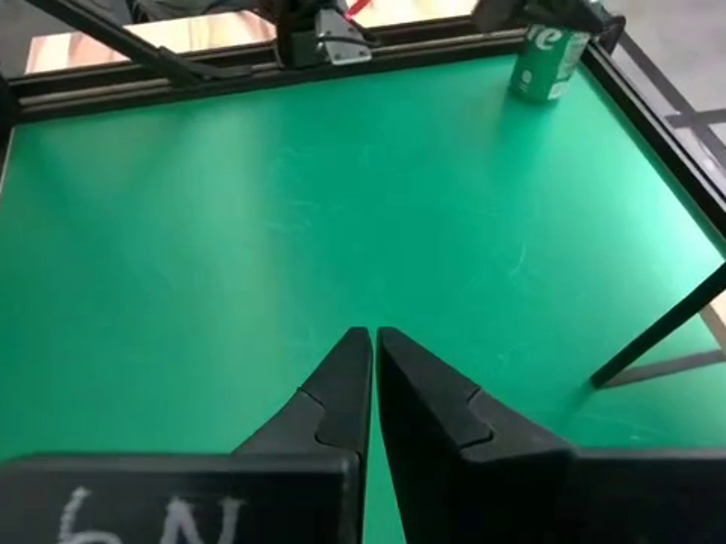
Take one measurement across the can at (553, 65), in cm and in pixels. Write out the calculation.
Physical size ≈ 6.0 cm
Edge pixels: (520, 54), (572, 72)
Apparent size = √((572 − 520)² + (72 − 54)²) = 55 px
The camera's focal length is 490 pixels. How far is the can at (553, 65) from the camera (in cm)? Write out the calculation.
Depth = focal length × physical size ÷ apparent size = 490 × 6.0 ÷ 55 = 53.5 cm
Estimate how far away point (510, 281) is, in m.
0.456
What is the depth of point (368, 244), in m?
0.481
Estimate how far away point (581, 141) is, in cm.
55.5
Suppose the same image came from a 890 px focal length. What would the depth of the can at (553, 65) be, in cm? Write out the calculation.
Depth = focal length × physical size ÷ apparent size = 890 × 6.0 ÷ 55 = 97.1 cm
